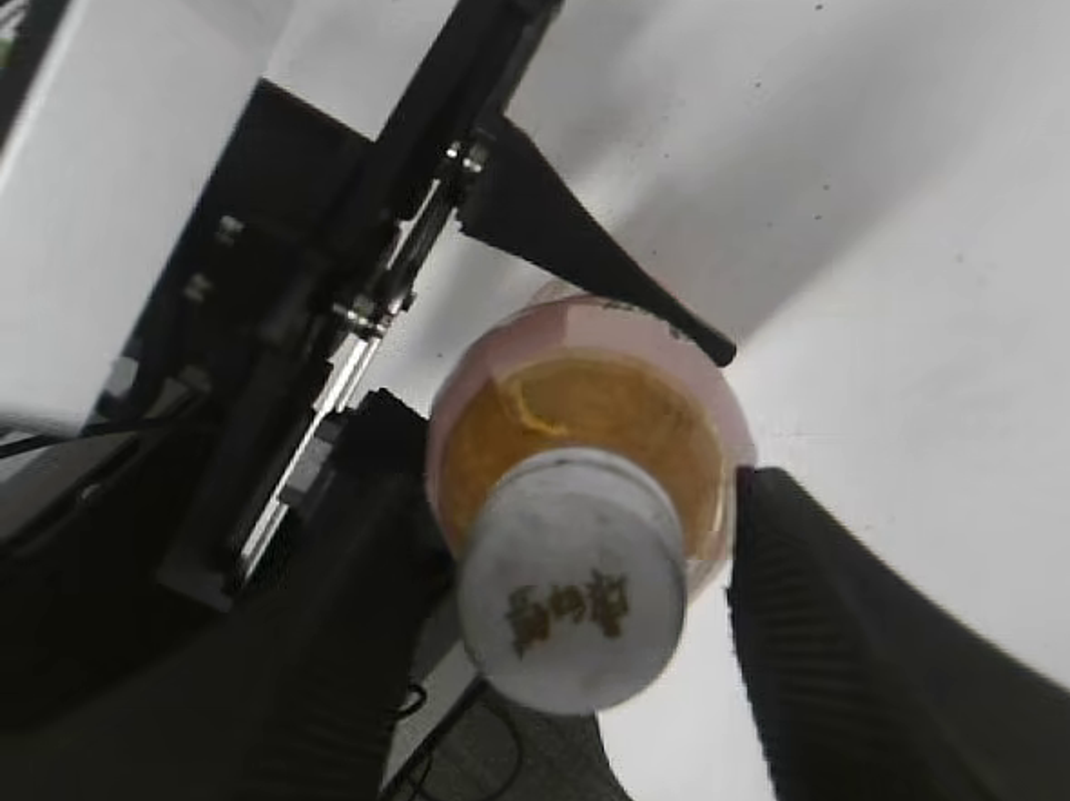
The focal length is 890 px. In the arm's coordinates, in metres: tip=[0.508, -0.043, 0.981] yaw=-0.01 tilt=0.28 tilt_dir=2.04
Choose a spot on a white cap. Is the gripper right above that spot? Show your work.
White cap: pixel (572, 577)
Where the gripper would land: (576, 539)
Error right in the picture ≈ 0.002 m
Error up in the picture ≈ 0.003 m
Picture right, in the arm's axes = (cos(yaw), sin(yaw)) = (cos(-0.01), sin(-0.01)) = (1.000, -0.010)
Picture up, in the arm's axes = (-sin(yaw), cos(yaw)) = (0.010, 1.000)
Move = error right × picture right + error up × picture up = 0.002 × (1.000, -0.010) + 0.003 × (0.010, 1.000) = (0.002, 0.003) m
Target = tip + move = (0.508, -0.043) + (0.002, 0.003) = (0.510, -0.040) m
Distance to move = √(0.002² + 0.003²) = 0.004 m
Lined up (within 0.02 m)? 0.004 < 0.02, so yes
